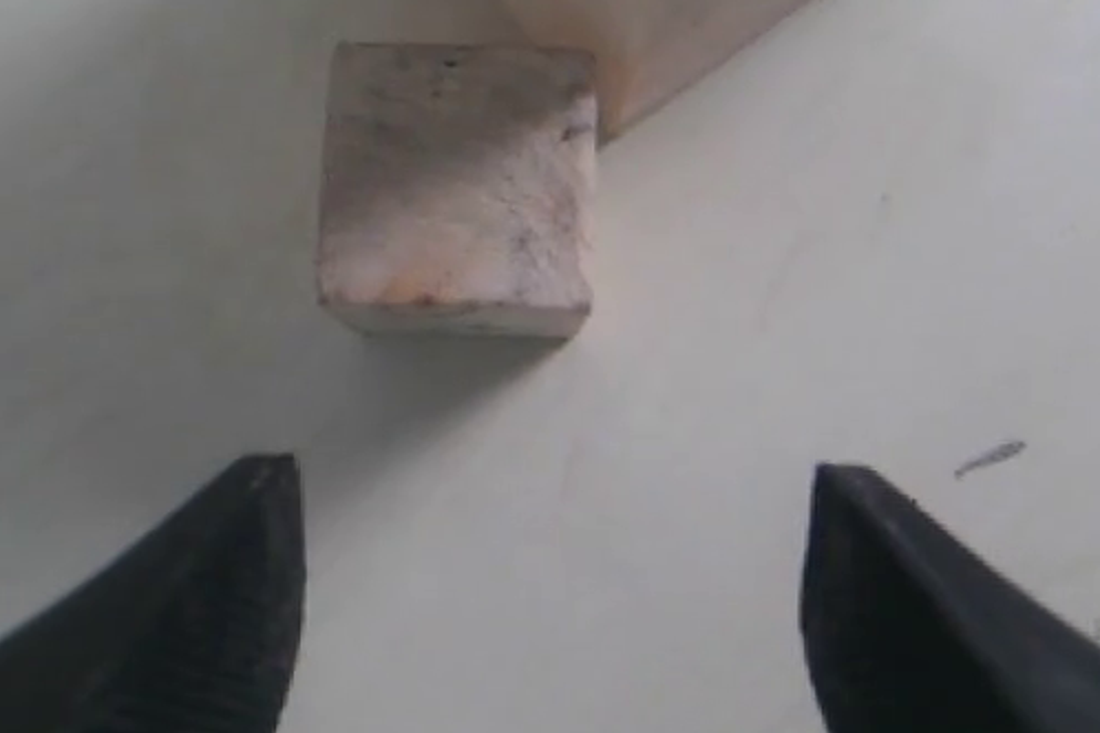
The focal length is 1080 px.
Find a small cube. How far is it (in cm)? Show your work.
Location: (458, 146)
Endpoints: (322, 186), (590, 193)
Span in the image = sqrt((590 - 322)**2 + (193 - 186)**2) = 268 px
Actual span ~ 3.8 cm
Depth = focal length * actual span / span in the image = 1080 * 3.8 / 268 = 15.3 cm
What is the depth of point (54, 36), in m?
0.198
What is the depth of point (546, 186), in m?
0.155
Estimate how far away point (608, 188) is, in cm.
19.6
